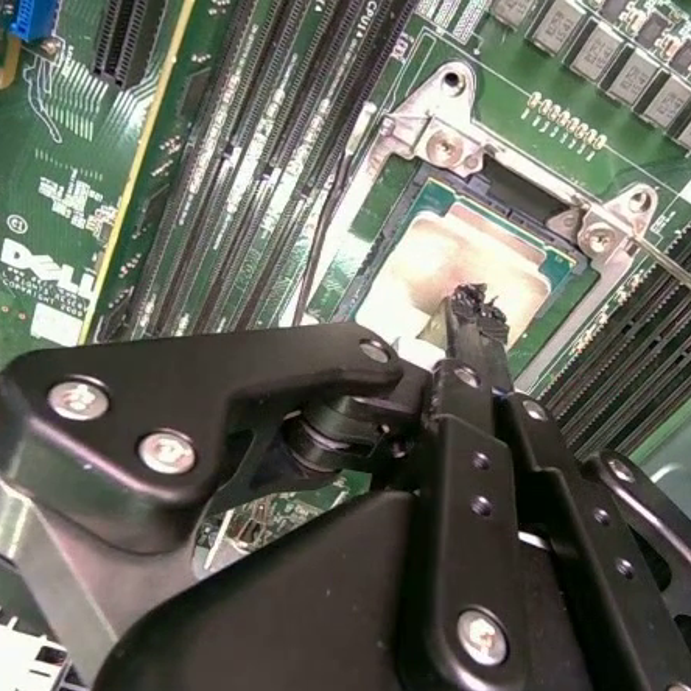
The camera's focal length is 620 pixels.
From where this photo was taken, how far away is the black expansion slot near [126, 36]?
5 in
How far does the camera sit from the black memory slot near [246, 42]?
5 in
